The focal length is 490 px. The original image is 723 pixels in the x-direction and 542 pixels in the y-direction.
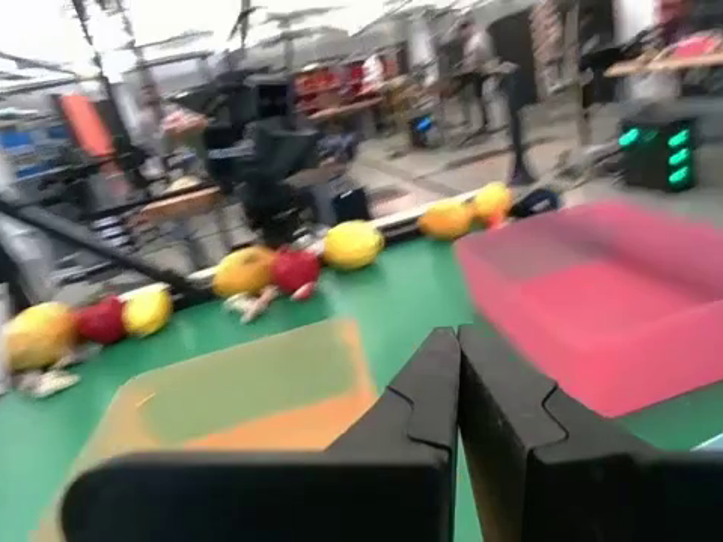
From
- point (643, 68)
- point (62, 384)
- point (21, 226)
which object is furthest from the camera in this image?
point (643, 68)

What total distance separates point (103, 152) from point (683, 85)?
12.284ft

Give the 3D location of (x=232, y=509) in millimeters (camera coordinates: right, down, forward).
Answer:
(-9, 17, 36)

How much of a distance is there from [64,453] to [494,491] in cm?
48.5

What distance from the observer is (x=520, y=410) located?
67mm

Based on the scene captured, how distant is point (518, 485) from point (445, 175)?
442.5 cm

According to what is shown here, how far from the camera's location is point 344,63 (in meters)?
4.660

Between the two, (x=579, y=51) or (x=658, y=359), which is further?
(x=579, y=51)

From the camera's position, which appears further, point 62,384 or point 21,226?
point 21,226

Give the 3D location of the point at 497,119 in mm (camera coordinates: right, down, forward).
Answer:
(1367, -1512, 4778)

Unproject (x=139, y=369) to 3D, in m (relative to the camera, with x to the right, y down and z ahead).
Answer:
(-0.251, 0.112, 0.574)

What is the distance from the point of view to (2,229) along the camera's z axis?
0.702 m

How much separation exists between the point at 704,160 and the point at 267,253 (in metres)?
3.747

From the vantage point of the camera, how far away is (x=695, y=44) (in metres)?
3.000

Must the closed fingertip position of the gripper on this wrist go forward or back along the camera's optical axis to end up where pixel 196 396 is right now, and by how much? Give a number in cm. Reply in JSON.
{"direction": "forward", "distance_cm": 29.3}

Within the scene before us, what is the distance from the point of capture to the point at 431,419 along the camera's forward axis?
0.065 metres

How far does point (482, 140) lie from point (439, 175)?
0.959 m

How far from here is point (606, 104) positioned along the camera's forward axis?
3.659 metres

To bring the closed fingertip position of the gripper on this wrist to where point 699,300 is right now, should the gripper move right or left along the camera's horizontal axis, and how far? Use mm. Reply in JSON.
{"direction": "right", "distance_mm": 276}

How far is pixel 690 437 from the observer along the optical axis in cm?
28.1

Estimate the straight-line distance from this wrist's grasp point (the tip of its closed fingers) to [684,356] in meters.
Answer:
0.270

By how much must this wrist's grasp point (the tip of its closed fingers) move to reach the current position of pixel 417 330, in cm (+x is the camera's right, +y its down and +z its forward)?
(3.9, 4.2, 38.5)

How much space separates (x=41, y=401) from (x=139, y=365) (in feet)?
0.340

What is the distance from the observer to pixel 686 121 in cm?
294.4

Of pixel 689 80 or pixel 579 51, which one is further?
pixel 579 51

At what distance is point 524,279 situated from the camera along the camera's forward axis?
52.8cm

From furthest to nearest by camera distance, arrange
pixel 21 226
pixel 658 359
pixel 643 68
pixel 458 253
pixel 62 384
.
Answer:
pixel 643 68 > pixel 21 226 > pixel 62 384 > pixel 458 253 > pixel 658 359
